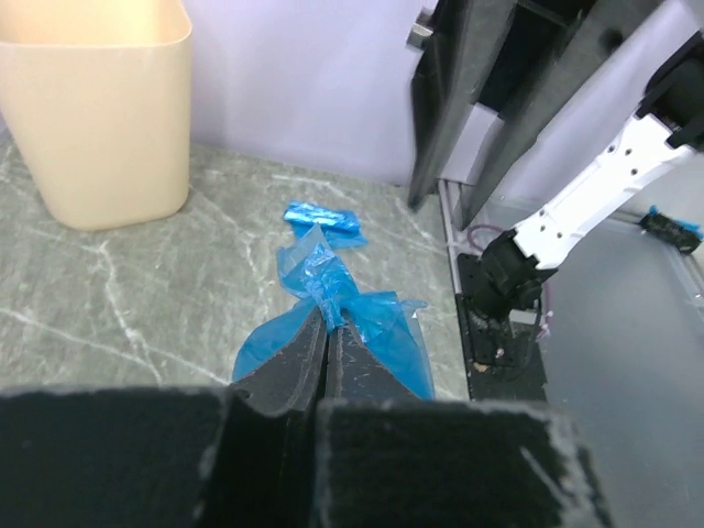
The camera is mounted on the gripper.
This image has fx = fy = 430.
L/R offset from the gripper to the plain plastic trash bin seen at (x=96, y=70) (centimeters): left 24.3
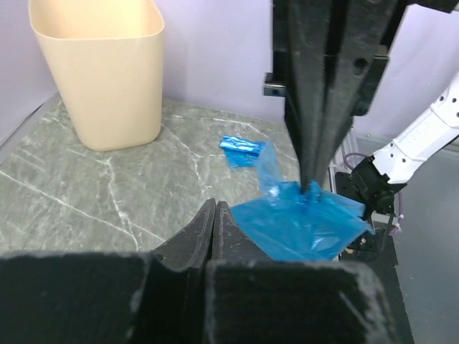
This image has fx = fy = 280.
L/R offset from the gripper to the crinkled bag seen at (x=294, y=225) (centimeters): right 4.7
